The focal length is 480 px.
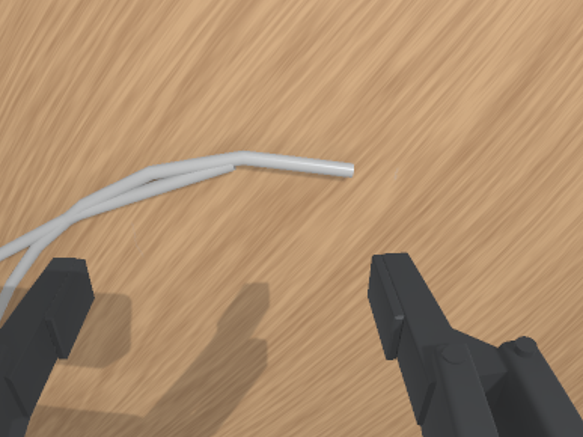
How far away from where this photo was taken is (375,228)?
0.194m

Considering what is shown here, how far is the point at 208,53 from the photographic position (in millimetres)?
157

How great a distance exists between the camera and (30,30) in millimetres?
147

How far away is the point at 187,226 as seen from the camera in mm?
188

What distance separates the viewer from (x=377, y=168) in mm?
181

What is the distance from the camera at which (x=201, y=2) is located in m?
0.149
